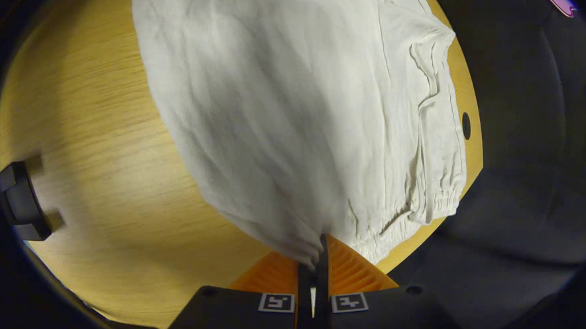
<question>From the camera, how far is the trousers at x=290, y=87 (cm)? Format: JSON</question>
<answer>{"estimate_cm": 12.8}</answer>
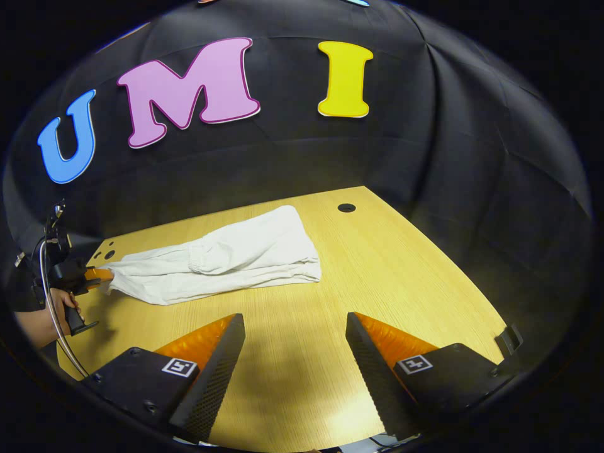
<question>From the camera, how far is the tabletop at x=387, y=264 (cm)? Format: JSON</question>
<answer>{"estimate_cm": 39.4}</answer>
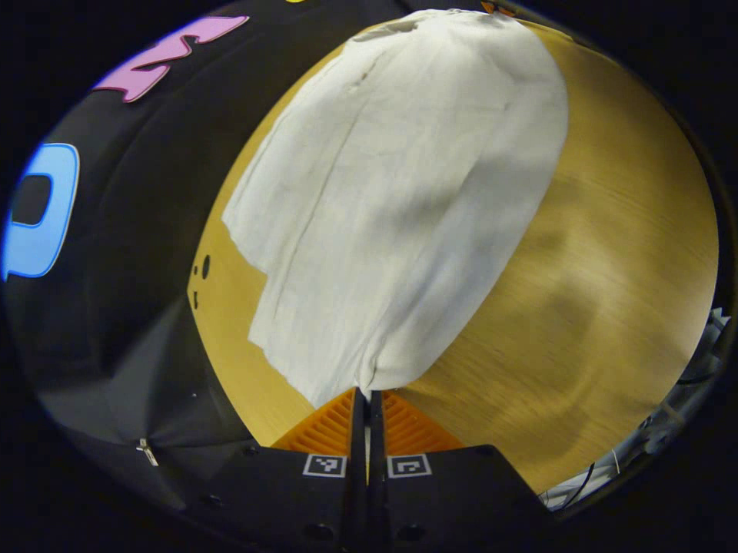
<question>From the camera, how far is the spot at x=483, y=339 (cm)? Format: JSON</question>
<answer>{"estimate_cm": 12.1}</answer>
